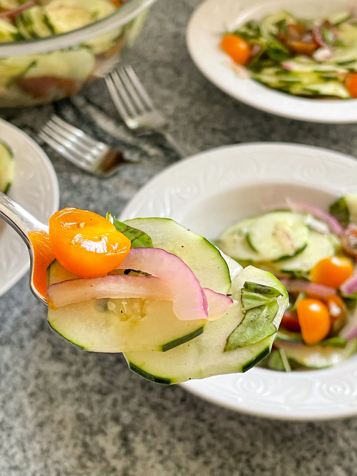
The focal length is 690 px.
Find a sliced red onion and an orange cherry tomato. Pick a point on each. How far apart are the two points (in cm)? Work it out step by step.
Sliced red onion: at (127, 292), depth: about 22.3 cm
Orange cherry tomato: at (86, 242), depth: about 22.3 cm
Offset across the image: about 2.1 cm
Depth offset = 22.3 - 22.3 = 0.0 cm
Distance = sqrt(offset across the image^2 + depth offset^2) = sqrt(2.1^2 + 0.0^2) = 2.1 cm
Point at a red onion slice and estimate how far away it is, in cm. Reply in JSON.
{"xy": [312, 212], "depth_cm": 35.7}
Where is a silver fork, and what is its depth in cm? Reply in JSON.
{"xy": [137, 106], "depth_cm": 41.9}
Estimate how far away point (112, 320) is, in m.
0.23
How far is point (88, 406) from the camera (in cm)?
29.9
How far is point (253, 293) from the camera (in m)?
0.23
